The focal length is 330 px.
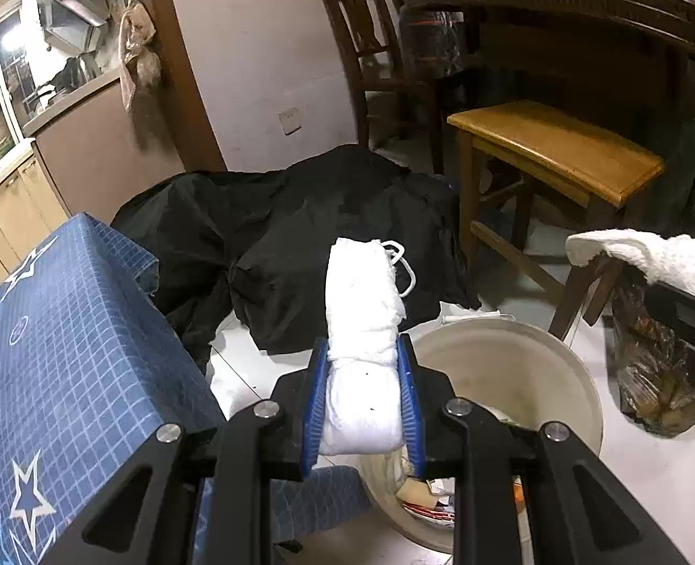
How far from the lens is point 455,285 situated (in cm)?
73.9

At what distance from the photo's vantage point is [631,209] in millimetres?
411

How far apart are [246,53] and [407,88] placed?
597 mm

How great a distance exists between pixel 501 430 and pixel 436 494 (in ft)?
1.290

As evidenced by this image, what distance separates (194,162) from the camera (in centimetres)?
105.8

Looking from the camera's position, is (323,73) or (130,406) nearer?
(130,406)

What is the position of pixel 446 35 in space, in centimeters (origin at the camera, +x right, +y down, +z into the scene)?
(43.2, -111.5, 110.3)

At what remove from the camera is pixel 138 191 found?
1032 mm

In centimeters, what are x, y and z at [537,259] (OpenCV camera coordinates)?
(55.0, -6.3, 82.7)

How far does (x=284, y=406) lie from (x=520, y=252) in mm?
579

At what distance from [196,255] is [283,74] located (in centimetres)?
74.3

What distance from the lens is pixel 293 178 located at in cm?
106.4

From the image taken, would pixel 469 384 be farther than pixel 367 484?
Yes

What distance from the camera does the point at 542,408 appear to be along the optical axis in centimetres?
32.7

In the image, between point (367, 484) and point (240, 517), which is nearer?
point (240, 517)

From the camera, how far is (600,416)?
0.713ft

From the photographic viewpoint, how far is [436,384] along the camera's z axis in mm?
83

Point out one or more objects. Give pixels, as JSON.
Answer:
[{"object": "blue star-patterned box", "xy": [54, 354]}]
